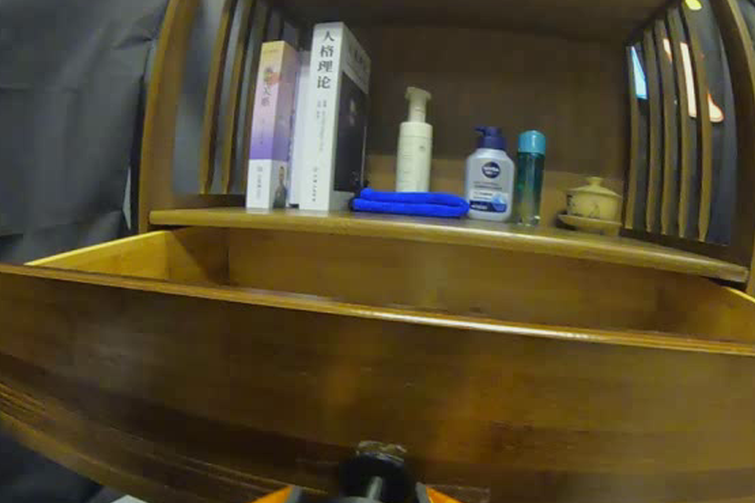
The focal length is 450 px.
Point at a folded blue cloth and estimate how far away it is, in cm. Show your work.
Pixel: (411, 203)
Edges: (351, 201), (469, 207)
Size in pixels = √((469 - 351)² + (207 - 201)²) = 118 px
Actual size ≈ 13.8 cm
Distance from the camera = focal length · actual size / size in pixels = 450 · 13.8 / 118 = 52.6 cm
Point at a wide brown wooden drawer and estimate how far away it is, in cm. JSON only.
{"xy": [429, 382], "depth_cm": 14.4}
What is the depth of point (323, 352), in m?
0.148
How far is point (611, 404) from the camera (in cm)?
13.4
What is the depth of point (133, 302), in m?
0.160
